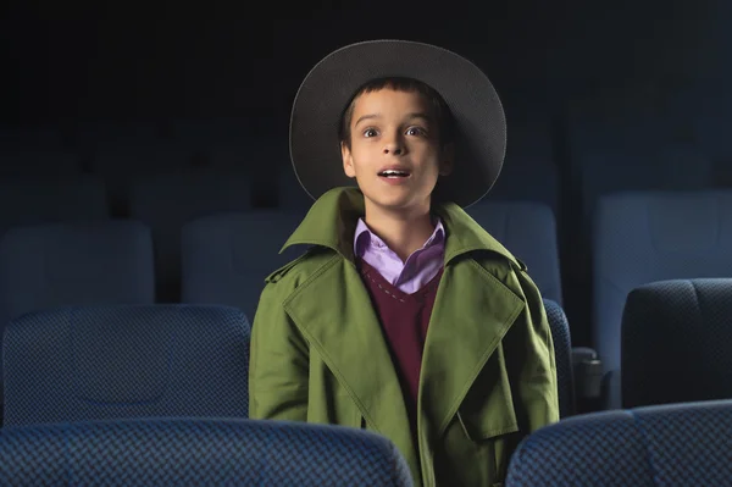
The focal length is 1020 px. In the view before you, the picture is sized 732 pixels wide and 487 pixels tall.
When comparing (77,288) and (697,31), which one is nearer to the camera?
(77,288)

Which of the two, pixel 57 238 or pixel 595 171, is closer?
pixel 57 238

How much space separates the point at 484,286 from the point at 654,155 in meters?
2.59

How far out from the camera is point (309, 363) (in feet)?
4.10

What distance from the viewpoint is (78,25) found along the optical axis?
17.1 ft

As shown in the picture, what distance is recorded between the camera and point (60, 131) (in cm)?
484

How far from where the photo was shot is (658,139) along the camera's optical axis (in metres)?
3.87

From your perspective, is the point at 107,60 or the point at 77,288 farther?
the point at 107,60

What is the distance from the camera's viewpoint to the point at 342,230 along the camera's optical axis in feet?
4.21

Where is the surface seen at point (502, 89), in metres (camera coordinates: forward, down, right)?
(5.18, -0.78, 0.69)

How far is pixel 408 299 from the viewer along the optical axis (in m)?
1.25

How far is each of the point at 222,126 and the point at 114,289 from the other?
2384 millimetres

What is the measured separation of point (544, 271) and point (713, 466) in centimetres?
161

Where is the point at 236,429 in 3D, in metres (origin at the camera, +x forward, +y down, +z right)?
(0.75, 0.14, -0.09)

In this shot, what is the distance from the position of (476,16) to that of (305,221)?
13.3 feet

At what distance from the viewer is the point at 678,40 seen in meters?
5.03

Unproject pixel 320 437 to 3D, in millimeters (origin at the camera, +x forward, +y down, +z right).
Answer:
(734, 139, -33)

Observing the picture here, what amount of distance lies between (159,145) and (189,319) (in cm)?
267

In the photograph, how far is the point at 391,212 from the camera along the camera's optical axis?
1.26 meters

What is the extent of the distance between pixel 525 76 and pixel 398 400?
420 cm

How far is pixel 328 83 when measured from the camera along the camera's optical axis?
1351mm

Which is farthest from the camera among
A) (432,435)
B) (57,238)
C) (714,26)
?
(714,26)

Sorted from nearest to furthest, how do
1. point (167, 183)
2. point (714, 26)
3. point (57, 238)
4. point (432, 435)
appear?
point (432, 435), point (57, 238), point (167, 183), point (714, 26)
